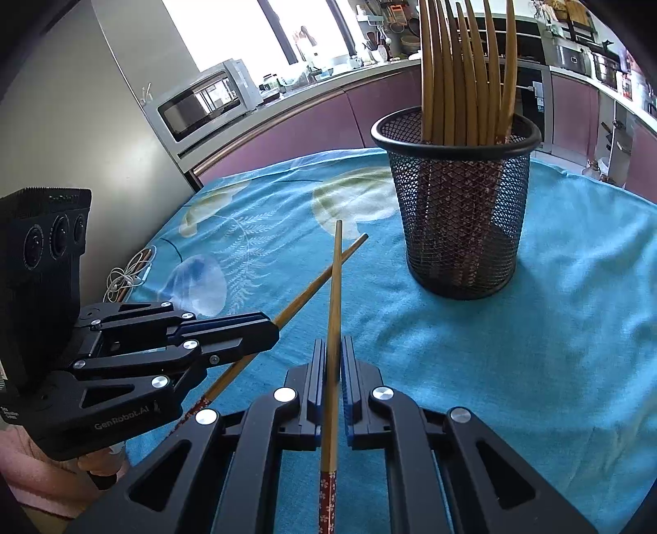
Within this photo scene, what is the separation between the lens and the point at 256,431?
0.06 meters

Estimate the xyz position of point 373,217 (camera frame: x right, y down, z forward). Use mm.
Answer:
(39, -61, 223)

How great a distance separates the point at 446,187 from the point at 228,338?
0.13 meters

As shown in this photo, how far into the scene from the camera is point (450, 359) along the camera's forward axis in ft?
0.40

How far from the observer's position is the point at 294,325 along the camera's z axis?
176 mm

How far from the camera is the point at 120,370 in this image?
76mm

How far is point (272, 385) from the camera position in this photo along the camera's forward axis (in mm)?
151

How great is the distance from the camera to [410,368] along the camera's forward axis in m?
0.13

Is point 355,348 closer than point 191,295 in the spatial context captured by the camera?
Yes

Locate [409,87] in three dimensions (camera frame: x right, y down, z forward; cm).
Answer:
(49.0, -122.0, 115.0)

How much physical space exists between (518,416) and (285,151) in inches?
35.98

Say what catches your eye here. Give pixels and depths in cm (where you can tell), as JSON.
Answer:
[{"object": "microwave", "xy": [205, 103], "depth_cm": 65.0}, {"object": "black mesh holder", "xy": [460, 214]}, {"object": "white cable", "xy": [127, 279]}, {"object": "blue floral cloth", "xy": [554, 348]}]

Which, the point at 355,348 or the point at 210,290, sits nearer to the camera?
the point at 355,348

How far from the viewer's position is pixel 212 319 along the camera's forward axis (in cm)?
12.9

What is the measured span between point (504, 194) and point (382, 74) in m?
1.38

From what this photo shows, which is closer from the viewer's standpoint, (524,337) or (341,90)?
(524,337)

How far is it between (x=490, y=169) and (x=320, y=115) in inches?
38.21

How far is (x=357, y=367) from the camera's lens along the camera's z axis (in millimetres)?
98
